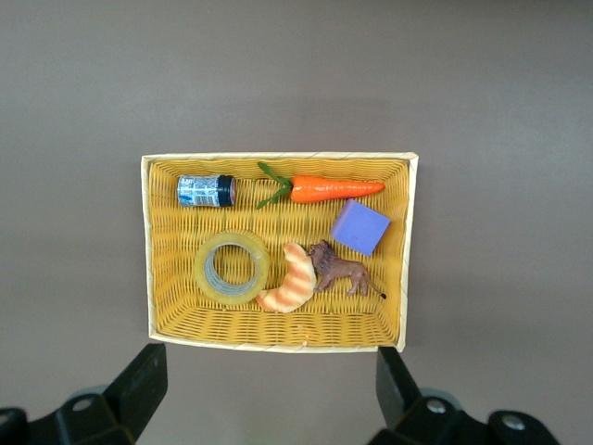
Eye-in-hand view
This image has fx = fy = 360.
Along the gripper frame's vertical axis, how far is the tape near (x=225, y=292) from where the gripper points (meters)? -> 0.090 meters down.
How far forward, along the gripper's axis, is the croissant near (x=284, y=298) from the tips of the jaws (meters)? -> Around 0.384 meters.
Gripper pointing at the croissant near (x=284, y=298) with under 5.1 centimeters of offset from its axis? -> No.
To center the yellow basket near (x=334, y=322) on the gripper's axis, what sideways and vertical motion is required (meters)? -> 0.072 meters to the right; 0.143 meters down.
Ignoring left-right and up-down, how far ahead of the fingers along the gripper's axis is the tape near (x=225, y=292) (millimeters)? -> Around 382 millimeters.
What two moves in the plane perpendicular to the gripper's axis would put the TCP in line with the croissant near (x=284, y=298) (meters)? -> 0.007 meters to the left; 0.102 meters down.
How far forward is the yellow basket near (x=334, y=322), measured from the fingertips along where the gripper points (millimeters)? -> Around 392 millimeters.
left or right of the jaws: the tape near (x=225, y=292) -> Left.
